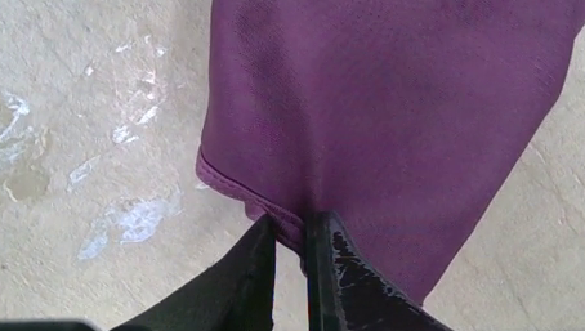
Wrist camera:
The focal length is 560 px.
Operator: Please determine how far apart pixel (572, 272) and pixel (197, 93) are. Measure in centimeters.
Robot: 15.8
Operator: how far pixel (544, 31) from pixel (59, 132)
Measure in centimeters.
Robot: 14.4
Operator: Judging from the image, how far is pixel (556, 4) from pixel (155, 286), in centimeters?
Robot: 15.6
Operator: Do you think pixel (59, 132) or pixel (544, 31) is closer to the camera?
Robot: pixel (544, 31)
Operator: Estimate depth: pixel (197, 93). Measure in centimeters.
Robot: 17.2
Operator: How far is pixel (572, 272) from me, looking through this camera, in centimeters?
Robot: 21.3
